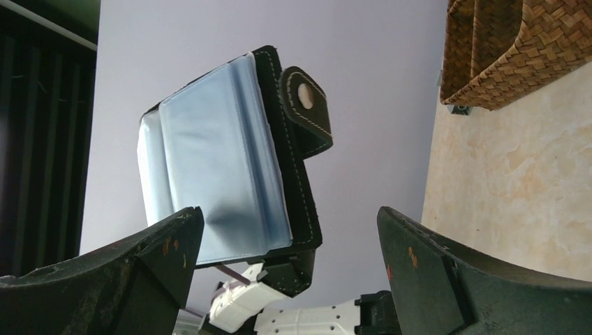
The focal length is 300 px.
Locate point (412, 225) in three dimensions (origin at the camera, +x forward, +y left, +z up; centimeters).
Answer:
(11.1, -4.3, -2.0)

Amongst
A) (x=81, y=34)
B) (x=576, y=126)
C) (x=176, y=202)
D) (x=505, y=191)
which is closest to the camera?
(x=176, y=202)

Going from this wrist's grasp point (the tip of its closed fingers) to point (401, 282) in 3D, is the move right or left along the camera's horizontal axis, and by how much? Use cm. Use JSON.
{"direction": "right", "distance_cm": 4.4}

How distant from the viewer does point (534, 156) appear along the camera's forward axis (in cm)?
35.1

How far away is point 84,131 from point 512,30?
7.816 ft

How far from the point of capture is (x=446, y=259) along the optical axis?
8.3 cm

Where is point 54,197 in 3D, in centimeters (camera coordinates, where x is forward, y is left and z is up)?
(190.0, 153.8, -17.6)

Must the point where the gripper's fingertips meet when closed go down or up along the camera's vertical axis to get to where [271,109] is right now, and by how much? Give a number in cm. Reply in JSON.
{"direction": "up", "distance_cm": 5.0}

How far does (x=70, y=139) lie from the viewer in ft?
6.441

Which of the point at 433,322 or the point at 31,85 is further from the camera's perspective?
the point at 31,85

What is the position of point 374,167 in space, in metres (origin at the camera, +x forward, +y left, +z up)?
(0.775, -0.201, 0.006)

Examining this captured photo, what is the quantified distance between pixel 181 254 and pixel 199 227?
23 mm

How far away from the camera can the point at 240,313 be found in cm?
47.7

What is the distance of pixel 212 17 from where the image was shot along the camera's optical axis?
0.794m

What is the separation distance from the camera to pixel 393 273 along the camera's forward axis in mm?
124

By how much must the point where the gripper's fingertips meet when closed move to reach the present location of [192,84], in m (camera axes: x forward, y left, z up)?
(0.021, 0.055, 0.068)

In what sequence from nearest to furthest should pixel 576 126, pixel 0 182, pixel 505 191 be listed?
1. pixel 576 126
2. pixel 505 191
3. pixel 0 182

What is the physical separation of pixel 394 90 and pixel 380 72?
5.8cm

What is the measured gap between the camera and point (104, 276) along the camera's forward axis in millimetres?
71

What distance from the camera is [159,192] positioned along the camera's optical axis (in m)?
0.178

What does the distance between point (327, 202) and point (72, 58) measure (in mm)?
2107

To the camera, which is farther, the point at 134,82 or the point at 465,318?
the point at 134,82

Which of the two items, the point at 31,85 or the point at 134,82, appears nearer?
the point at 134,82

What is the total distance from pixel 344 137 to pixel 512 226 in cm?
45.7

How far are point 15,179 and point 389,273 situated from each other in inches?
89.87

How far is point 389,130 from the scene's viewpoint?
76.7 centimetres

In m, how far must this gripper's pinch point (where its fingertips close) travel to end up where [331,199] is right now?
0.652
